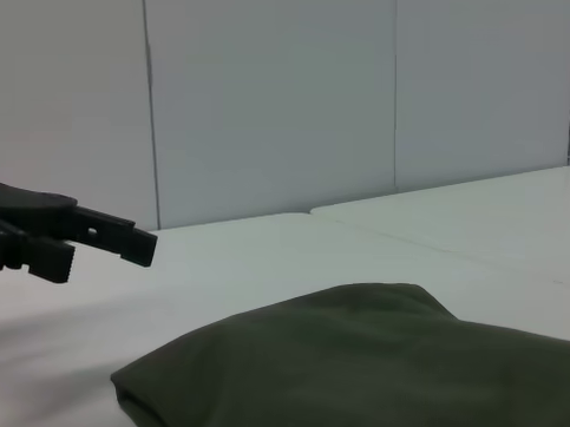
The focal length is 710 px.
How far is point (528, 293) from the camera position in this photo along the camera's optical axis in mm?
608

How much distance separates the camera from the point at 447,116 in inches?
45.13

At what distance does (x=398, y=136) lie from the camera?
3.602 ft

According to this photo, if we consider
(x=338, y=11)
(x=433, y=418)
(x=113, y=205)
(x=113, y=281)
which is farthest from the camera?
(x=338, y=11)

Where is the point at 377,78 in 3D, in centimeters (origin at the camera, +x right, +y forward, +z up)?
(13.7, 105.4, 20.1)

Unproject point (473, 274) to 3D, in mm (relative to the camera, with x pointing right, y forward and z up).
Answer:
(178, 672, -57)

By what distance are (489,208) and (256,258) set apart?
0.382 m

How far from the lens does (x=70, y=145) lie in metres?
0.820

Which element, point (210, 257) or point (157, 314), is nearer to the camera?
point (157, 314)

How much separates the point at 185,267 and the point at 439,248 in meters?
0.272

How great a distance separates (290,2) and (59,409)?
667 mm

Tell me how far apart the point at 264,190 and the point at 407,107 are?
0.281 metres

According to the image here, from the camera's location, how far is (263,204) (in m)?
0.982

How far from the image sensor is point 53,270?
440 mm

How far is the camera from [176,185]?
2.965 feet

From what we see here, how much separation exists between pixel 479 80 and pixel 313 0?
35.3 centimetres

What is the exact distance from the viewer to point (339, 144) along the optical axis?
1.038 meters

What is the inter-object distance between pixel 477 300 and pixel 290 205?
17.56 inches

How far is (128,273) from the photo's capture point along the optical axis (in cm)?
71.3

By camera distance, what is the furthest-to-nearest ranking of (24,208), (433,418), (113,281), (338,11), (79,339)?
(338,11) > (113,281) > (79,339) > (24,208) > (433,418)

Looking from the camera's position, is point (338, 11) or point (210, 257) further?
point (338, 11)

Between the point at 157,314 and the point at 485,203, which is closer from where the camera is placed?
the point at 157,314

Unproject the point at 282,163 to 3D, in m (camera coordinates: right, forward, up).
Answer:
(-0.003, 0.988, 0.070)
